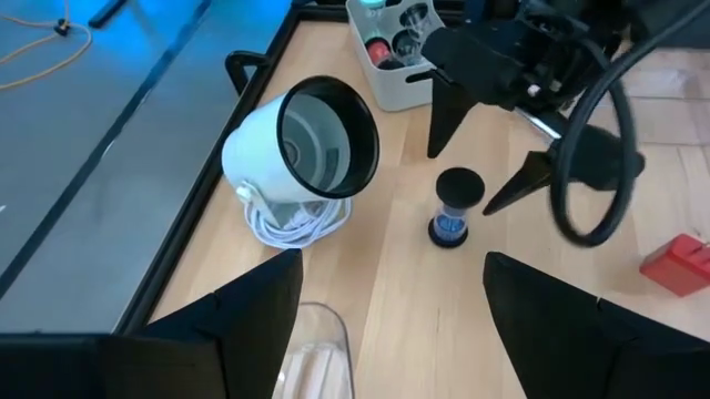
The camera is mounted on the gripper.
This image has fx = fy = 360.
- In this picture, how far from the camera is pixel <265, 24>?
(A) 3.06 m
(B) 4.31 m
(C) 2.18 m
(D) 6.05 m
- C
- Which one is farther, camera-wise: pixel <598, 163> or pixel <685, 275>?
(A) pixel <598, 163>
(B) pixel <685, 275>
- B
- Kindly provide the distance between pixel <598, 163> and pixel <685, 275>.
(A) 0.44 m
(B) 0.23 m
- B
- What's the depth to pixel <173, 321>?
(A) 0.09 m
(B) 0.06 m
(C) 0.04 m
- B
